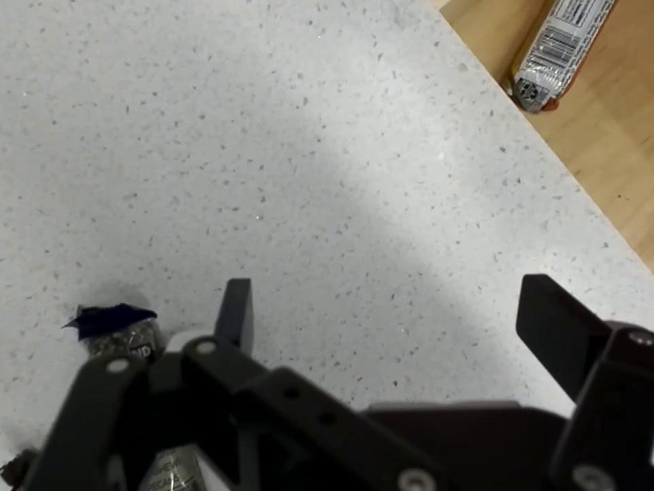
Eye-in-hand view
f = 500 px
Q: Please determine whether the spot at (199, 305) is closer to the camera than the spot at (546, 289). Reply YES or NO.
A: NO
